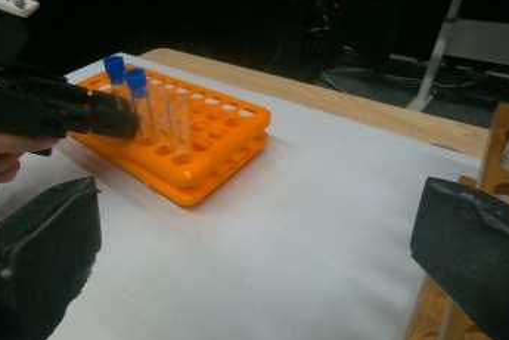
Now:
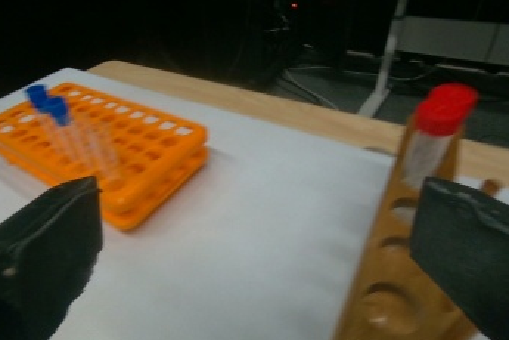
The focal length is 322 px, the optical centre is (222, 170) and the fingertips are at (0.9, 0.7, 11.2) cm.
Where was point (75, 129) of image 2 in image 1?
[152, 100]
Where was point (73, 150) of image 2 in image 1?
[144, 122]
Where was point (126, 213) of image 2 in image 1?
[189, 188]
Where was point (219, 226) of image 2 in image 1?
[279, 210]
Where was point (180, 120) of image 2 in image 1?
[244, 102]
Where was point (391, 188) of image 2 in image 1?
[489, 173]
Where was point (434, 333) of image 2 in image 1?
out of view
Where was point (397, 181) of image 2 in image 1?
[496, 166]
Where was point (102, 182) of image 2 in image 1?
[169, 156]
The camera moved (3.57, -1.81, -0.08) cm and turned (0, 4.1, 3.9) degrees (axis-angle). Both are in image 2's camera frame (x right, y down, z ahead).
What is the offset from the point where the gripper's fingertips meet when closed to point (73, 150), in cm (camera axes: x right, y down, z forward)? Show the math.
Match in image 1: (144, 122)
Lens distortion: small
Without the rotation = (144, 122) rotated by (0, -4.1, -3.9) degrees = (116, 127)
Parallax in x = 116 − 73 = 43 px
Pixels from centre = 116 − 222 = -106 px
Depth = (focal length × move right − pixels from centre × move ahead) / parallax = (322 × 3.57 − (-106) × (-0.08)) / 43 = (1149.54 − 8.48) / 43 = 1141.06 / 43 = 26.5 cm
Right of the camera = (x − centre x) × depth / focal length = (73 − 222) × 26.5 / 322 = -12.3 cm
Down from the camera = (y − centre y) × depth / focal length = (150 − 170) × 26.5 / 322 = -1.6 cm
From the fingertips = (right, down, depth) − fingertips = (-12.3, -1.6, 26.5) − (0.9, 0.7, 11.2) = (-13.2, -2.3, 15.3) cm
If I closed now, would that point be between the fingertips? no
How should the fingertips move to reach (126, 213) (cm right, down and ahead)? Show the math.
Match in image 1: (189, 188)
Lens distortion: small
Without the rotation = (189, 188) rotated by (0, -4.1, -3.9) degrees = (167, 191)
Parallax in x = 167 − 126 = 41 px
Pixels from centre = 167 − 222 = -55 px
Depth = (focal length × move right − pixels from centre × move ahead) / parallax = (322 × 3.57 − (-55) × (-0.08)) / 41 = (1149.54 − 4.4) / 41 = 1145.14 / 41 = 27.9 cm
Right of the camera = (x − centre x) × depth / focal length = (126 − 222) × 27.9 / 322 = -8.3 cm
Down from the camera = (y − centre y) × depth / focal length = (213 − 170) × 27.9 / 322 = 3.7 cm
From the fingertips = (right, down, depth) − fingertips = (-8.3, 3.7, 27.9) − (0.9, 0.7, 11.2) = (-9.2, 3.0, 16.7) cm
If I closed now, would that point be between the fingertips? no
